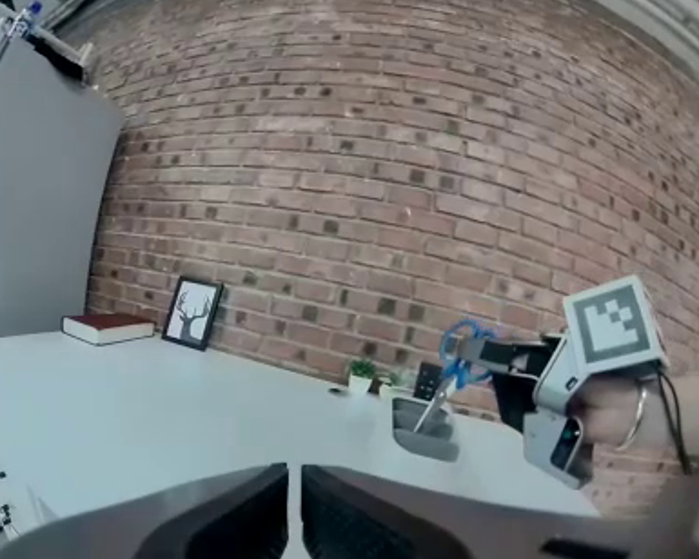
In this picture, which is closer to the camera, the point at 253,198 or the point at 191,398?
the point at 191,398

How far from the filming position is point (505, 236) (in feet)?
2.387

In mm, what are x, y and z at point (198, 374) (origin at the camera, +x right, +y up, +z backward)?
(-326, -203, -512)

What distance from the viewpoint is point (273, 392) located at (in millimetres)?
529

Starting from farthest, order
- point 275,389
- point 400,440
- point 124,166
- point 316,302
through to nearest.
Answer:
point 124,166, point 316,302, point 275,389, point 400,440

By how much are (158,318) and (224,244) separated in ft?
1.103

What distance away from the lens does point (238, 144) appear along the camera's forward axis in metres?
0.788

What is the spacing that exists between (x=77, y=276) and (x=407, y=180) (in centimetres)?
108.6

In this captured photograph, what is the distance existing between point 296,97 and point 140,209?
64.1cm

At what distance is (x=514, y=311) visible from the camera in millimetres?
708

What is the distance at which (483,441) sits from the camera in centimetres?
52.0

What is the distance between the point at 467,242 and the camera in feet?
2.393

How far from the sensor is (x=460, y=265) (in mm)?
725

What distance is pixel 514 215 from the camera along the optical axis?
732mm

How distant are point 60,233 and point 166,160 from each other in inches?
16.84

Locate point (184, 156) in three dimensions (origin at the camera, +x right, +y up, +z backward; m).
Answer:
(-0.528, 0.435, -0.797)

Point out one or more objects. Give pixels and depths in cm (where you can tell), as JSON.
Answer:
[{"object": "scissors", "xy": [456, 358]}, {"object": "container", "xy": [431, 431], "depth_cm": 31.9}]

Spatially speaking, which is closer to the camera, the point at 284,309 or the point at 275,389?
the point at 275,389
